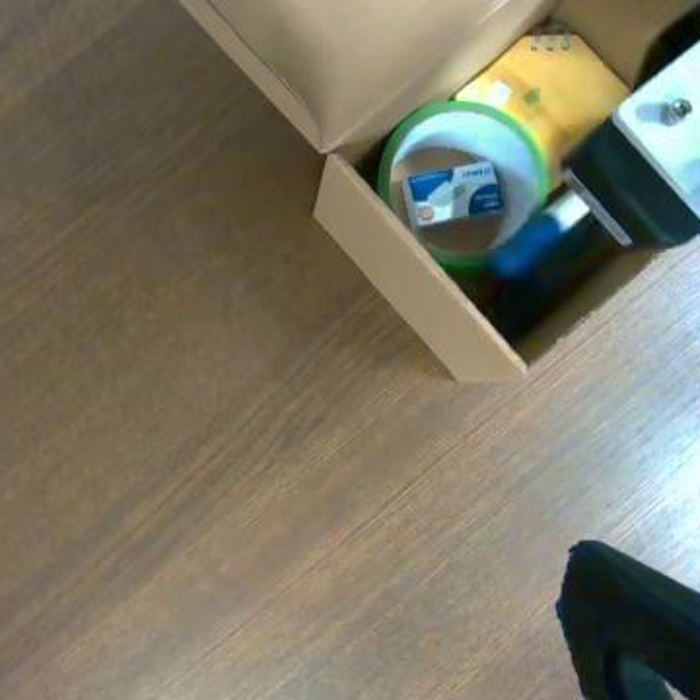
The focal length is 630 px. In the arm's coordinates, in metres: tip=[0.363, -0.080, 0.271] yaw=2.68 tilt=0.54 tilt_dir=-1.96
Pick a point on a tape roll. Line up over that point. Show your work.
Tape roll: pixel (461, 129)
Spot straight below the gripper: (281, 448)
Error right in the image ~ 0.101 m
Error up in the image ~ 0.182 m
Image right, in the arm's axes = (cos(yaw), sin(yaw)) = (cos(2.68), sin(2.68)) = (-0.895, 0.445)
Image up, in the arm's axes = (-sin(yaw), cos(yaw)) = (-0.445, -0.895)
Move = error right * image right + error up * image up = 0.101 * (-0.895, 0.445) + 0.182 * (-0.445, -0.895) = (-0.171, -0.118) m
Target = tip + move = (0.363, -0.080) + (-0.171, -0.118) = (0.192, -0.198) m
Length of the move = sqrt((-0.171)**2 + (-0.118)**2) = 0.208 m
Lined up before the move (within 0.02 m)? 0.208 >= 0.02, so no
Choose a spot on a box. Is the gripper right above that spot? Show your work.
Box: pixel (352, 61)
Spot straight below the gripper: (281, 448)
Error right in the image ~ 0.032 m
Error up in the image ~ 0.182 m
Image right, in the arm's axes = (cos(yaw), sin(yaw)) = (cos(2.68), sin(2.68)) = (-0.895, 0.445)
Image up, in the arm's axes = (-sin(yaw), cos(yaw)) = (-0.445, -0.895)
Move = error right * image right + error up * image up = 0.032 * (-0.895, 0.445) + 0.182 * (-0.445, -0.895) = (-0.110, -0.149) m
Target = tip + move = (0.363, -0.080) + (-0.110, -0.149) = (0.253, -0.229) m
Length of the move = sqrt((-0.110)**2 + (-0.149)**2) = 0.185 m
Lined up (within 0.02 m)? 0.185 >= 0.02, so no
